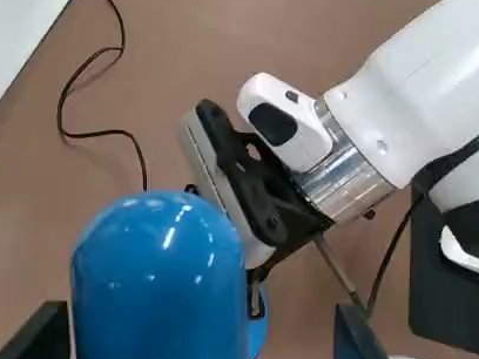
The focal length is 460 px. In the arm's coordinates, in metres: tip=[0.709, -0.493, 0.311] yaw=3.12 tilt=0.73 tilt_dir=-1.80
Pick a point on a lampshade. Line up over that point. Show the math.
Lampshade: at (159, 279)
Where the gripper would land: (204, 310)
Gap right in the image ~ -0.017 m
Gap up in the image ~ -0.005 m, ignoring height (the point only appears above the landing spot because of the viewpoint)
Image right, in the arm's axes = (cos(yaw), sin(yaw)) = (cos(3.12), sin(3.12)) = (-1.000, 0.022)
Image up, in the arm's axes = (-sin(yaw), cos(yaw)) = (-0.022, -1.000)
Move = gap right * image right + gap up * image up = -0.017 * (-1.000, 0.022) + (-0.005) * (-0.022, -1.000) = (0.017, 0.005) m
New position = tip + move = (0.709, -0.493) + (0.017, 0.005) = (0.726, -0.488) m
Distance to move = sqrt(0.017**2 + 0.005**2) = 0.018 m
Lined up to begin with (within 0.02 m)? 0.018 < 0.02, so yes
